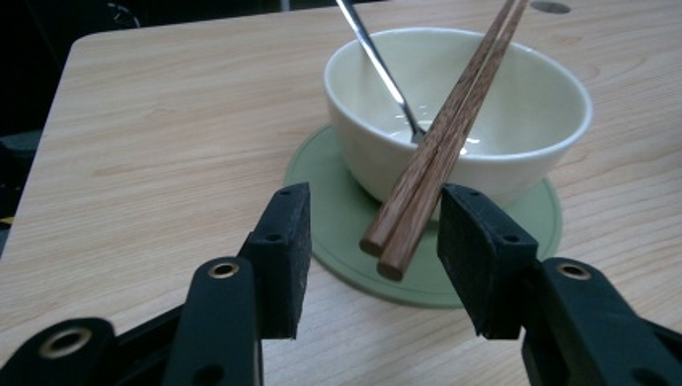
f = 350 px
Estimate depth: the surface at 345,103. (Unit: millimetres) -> 192
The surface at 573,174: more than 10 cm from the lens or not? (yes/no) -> yes
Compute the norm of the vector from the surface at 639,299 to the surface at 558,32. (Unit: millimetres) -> 337
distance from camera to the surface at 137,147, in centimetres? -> 23.1
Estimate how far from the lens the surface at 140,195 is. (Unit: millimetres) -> 201
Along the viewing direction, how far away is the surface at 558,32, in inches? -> 15.2
